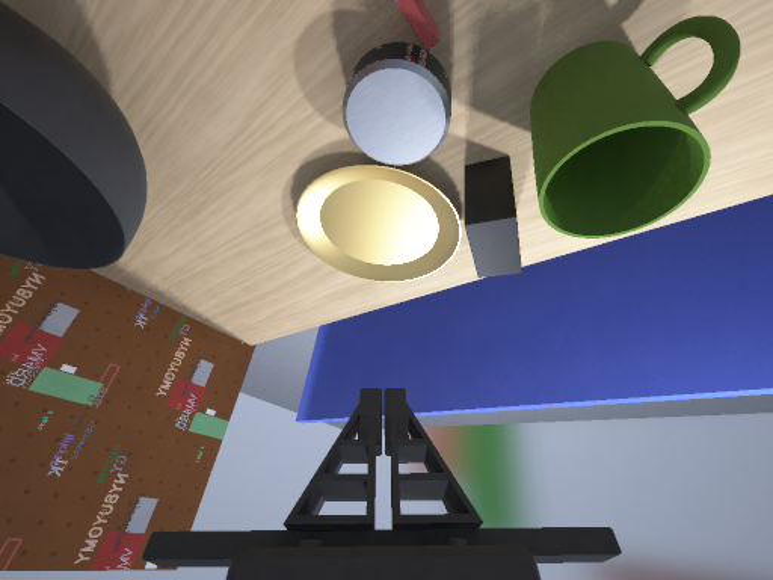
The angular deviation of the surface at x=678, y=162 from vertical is 2°.
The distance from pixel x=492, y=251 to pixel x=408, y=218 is 12.0 cm.
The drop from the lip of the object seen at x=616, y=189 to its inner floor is 10.3 cm.
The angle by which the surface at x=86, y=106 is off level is 75°.
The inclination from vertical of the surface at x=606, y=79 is 3°.
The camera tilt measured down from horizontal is 33°.
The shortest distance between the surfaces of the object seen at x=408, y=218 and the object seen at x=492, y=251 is 1.5 cm.
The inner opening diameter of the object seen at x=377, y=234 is 19.1 cm.
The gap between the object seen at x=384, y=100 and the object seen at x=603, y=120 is 6.1 cm.
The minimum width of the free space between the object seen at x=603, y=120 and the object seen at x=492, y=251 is 2.5 cm.
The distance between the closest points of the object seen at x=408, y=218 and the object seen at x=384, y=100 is 1.6 cm.
